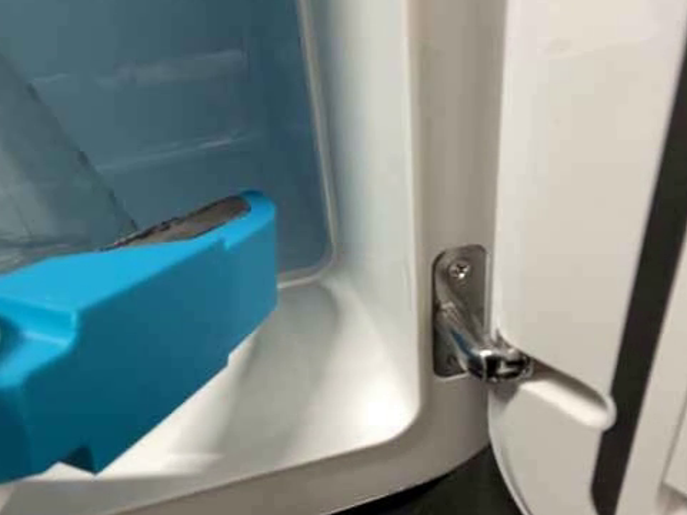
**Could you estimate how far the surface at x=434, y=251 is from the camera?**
Looks like 5.1 inches.

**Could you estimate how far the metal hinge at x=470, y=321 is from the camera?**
Looks like 5.3 inches.

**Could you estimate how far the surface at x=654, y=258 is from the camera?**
Looks like 3.7 inches.

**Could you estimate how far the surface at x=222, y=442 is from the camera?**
Looks like 6.2 inches.

